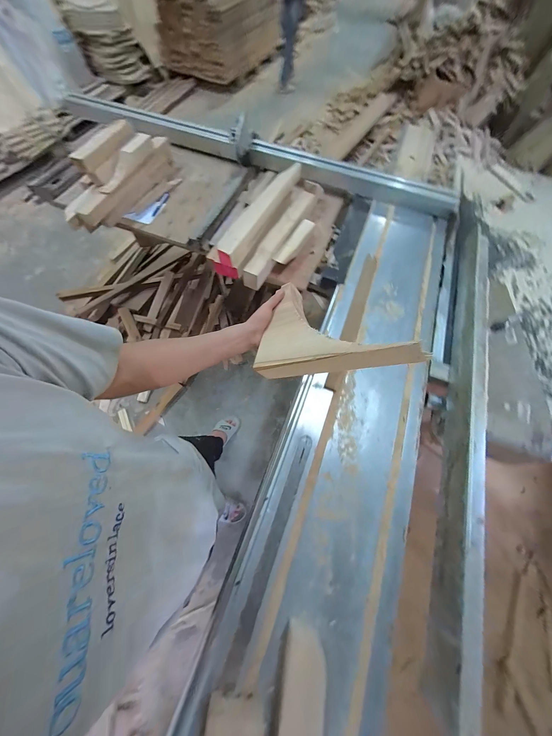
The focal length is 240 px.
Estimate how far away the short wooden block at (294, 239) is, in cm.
84.1
